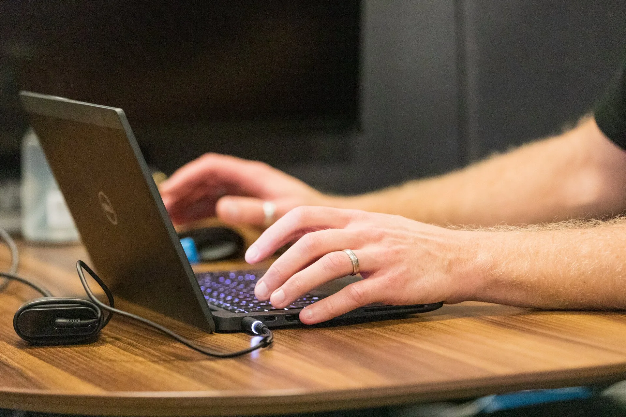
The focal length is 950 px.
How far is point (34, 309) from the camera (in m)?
0.69
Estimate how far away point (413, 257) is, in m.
0.74
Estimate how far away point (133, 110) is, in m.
1.40
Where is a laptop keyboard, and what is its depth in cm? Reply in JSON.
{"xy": [240, 291], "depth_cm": 82.1}
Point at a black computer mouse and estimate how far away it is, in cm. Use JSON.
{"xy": [215, 242], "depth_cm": 112.1}
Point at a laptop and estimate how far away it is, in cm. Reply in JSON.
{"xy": [148, 225], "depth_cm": 70.1}
